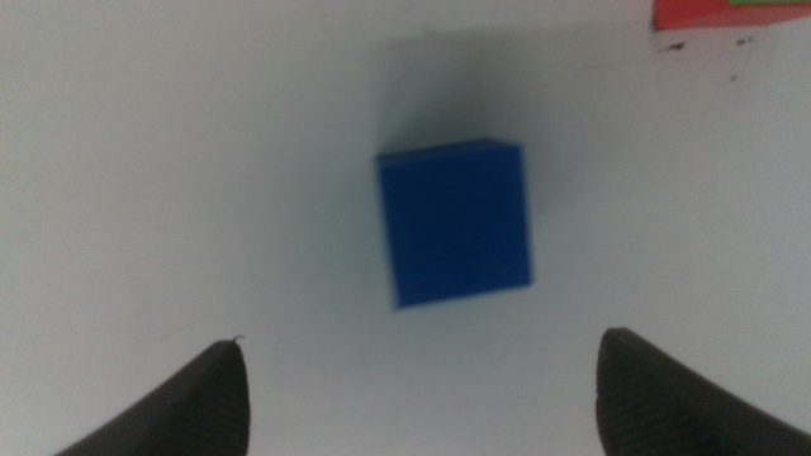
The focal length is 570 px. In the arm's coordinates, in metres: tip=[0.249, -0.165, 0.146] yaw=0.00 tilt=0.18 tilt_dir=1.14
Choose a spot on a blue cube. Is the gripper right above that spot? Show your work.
Blue cube: pixel (451, 185)
Going straight down, the gripper lands at: (401, 262)
Gap right in the image: about 0.018 m
Gap up in the image: about 0.026 m
Image right, in the arm's axes = (cos(yaw), sin(yaw)) = (cos(0.00), sin(0.00)) = (1.000, 0.000)
Image up, in the arm's axes = (-sin(yaw), cos(yaw)) = (0.000, 1.000)
Move = gap right * image right + gap up * image up = 0.018 * (1.000, 0.000) + 0.026 * (0.000, 1.000) = (0.018, 0.026) m
New position = tip + move = (0.249, -0.165) + (0.018, 0.026) = (0.267, -0.139) m
Distance to move = sqrt(0.018^2 + 0.026^2) = 0.032 m
Lined up (within 0.02 m)? 0.032 >= 0.02, so no
